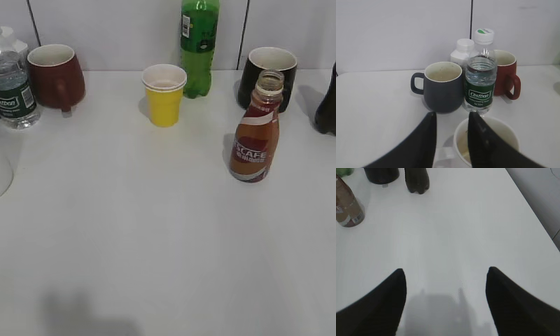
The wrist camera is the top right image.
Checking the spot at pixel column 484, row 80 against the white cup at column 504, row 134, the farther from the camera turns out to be the spot at pixel column 484, row 80.
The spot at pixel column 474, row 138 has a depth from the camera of 9.5 cm.
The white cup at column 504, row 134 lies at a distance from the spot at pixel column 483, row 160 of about 17.9 cm.
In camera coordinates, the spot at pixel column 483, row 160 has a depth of 7.5 cm.
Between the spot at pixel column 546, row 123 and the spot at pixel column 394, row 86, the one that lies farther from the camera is the spot at pixel column 394, row 86.
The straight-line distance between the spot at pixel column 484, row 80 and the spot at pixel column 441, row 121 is 12.1 cm.
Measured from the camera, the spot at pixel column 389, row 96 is 41.7 cm away.
